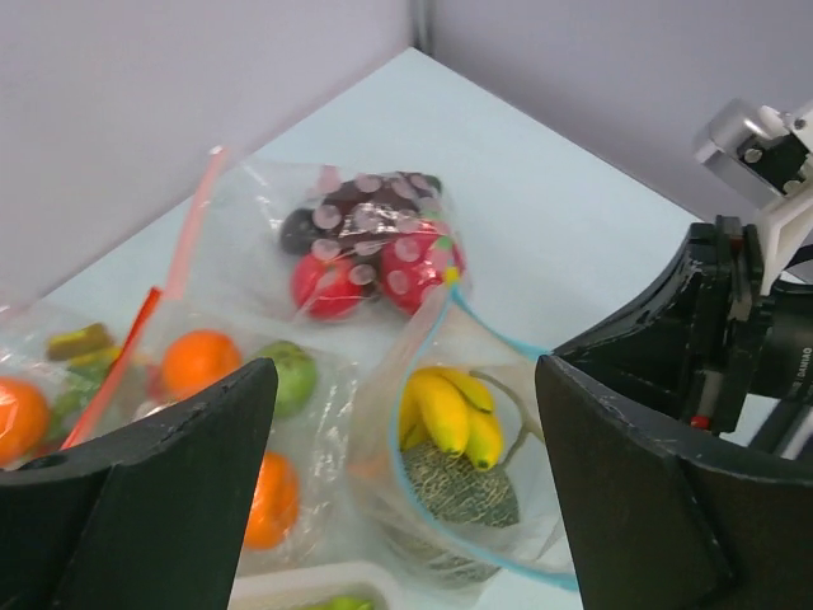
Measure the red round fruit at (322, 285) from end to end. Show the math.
True size: about 7.4 cm
Opposite edges: (291, 285), (360, 285)
Apparent size = 360 - 291 = 69 px
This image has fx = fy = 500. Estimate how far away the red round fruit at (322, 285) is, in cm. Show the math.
Depth = focal length * true size / apparent size = 500 * 7.4 / 69 = 53.6 cm
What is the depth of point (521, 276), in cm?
58.7
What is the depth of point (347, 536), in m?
0.46
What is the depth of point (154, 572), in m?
0.08
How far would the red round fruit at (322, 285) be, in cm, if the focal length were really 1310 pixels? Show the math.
Depth = focal length * true size / apparent size = 1310 * 7.4 / 69 = 140.5 cm
